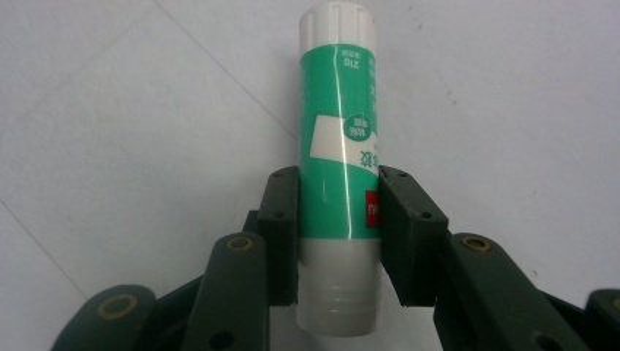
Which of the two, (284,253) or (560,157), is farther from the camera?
(560,157)

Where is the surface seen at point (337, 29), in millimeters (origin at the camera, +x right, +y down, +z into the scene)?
(7, -37, 82)

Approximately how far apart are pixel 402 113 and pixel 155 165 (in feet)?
0.311

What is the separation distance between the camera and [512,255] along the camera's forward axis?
120 millimetres

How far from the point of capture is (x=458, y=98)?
0.125 meters

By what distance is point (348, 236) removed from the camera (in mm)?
78

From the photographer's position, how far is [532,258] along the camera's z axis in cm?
12.0

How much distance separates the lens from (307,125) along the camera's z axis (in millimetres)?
83

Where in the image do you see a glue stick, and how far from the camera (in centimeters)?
(339, 146), 7.9 centimeters

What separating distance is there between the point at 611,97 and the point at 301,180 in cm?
13.6

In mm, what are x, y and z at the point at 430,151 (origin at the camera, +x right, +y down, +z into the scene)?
(47, -9, 122)

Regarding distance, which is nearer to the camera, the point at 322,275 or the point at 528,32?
the point at 322,275

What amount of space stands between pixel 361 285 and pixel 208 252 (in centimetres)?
6.0

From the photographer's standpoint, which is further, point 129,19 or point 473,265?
point 129,19

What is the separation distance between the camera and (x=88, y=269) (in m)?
0.110

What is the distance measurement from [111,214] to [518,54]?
16.9cm

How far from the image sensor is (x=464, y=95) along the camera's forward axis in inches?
4.93

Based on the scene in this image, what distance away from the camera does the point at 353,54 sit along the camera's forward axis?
0.267ft
